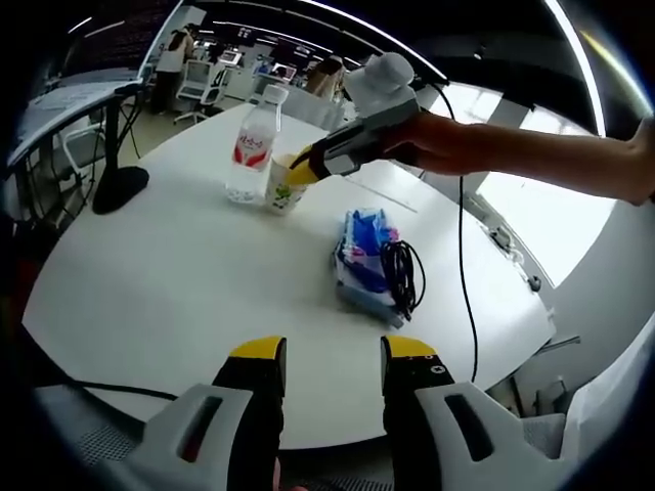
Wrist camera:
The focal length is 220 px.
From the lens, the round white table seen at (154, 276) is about 15.7 centimeters away.
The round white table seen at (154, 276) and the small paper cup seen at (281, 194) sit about 20.0 centimeters from each other.
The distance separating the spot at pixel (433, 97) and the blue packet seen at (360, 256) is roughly 505.5 centimeters.
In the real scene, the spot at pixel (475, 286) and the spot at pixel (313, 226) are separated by 47.5 centimeters, point to point.
